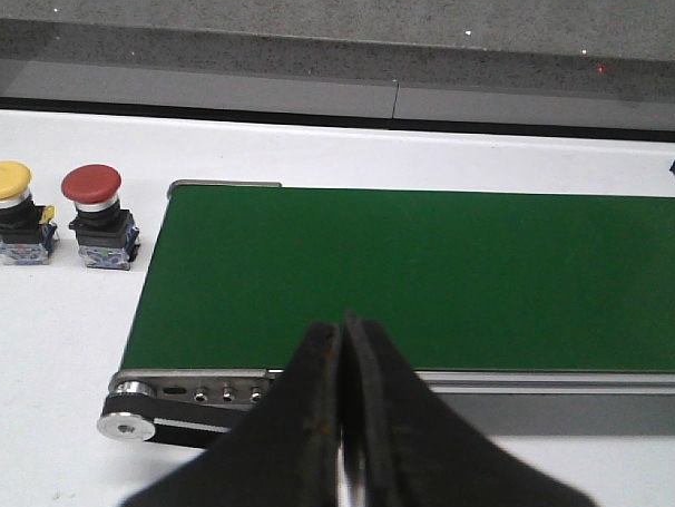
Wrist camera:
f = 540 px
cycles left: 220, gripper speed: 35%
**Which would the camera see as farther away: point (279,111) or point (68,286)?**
point (279,111)

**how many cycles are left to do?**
there are 220 cycles left.

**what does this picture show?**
a dark, blurry gripper in front of a flat green surface with a metal frame, with a red and a yellow push button off to the left.

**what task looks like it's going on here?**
it's hard to say for sure, but the gripper seems to be positioned over a conveyor-like green surface, with nothing on the part in view.

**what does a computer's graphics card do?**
it handles the work of drawing images and video so they can be shown on the screen.

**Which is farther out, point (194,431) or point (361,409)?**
point (194,431)

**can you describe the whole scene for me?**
a flat green surface in a metal frame, a bit like a small conveyor belt, sits on a white surface. two push buttons, one yellow and one red, are to its left, and a grey speckled strip runs along the back. a dark, out-of-focus gripper pokes up from the bottom of the view.

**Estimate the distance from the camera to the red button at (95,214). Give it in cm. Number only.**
38.1

